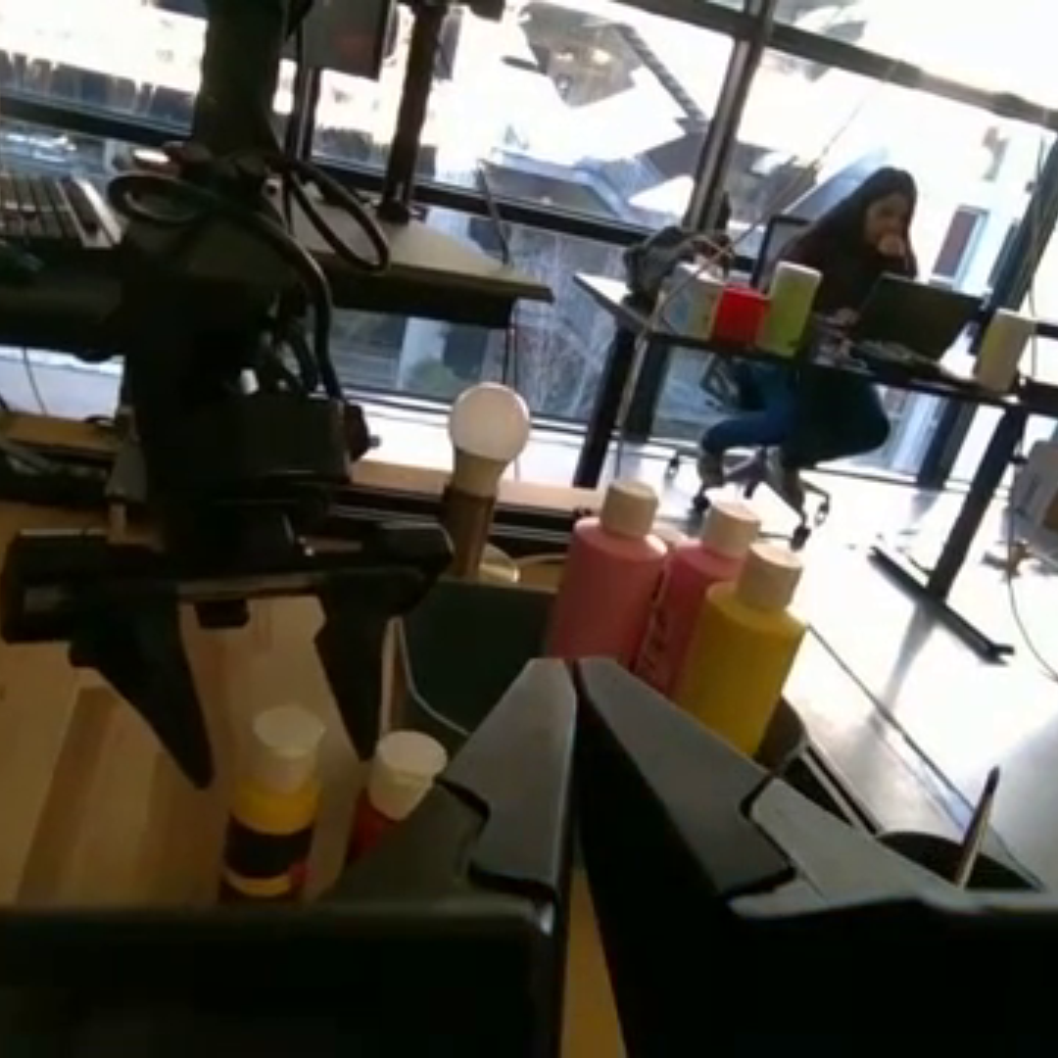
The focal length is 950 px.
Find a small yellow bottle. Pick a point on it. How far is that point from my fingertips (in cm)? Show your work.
Where the fingertips would meet: pixel (587, 690), depth ≈ 10.9 cm
Small yellow bottle: pixel (747, 636), depth ≈ 44.0 cm
Ahead = object depth − fingertip depth = 44.0 − 10.9 = 33.1 cm
Right of the fingertips ≈ 10.6 cm
Down from the fingertips ≈ 3.1 cm
Distance = √(ahead² + right² + down²) = √(33.1² + 10.6² + 3.1²) = 34.9 cm
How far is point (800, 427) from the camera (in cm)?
294.5
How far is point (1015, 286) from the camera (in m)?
3.884
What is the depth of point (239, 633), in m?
0.594
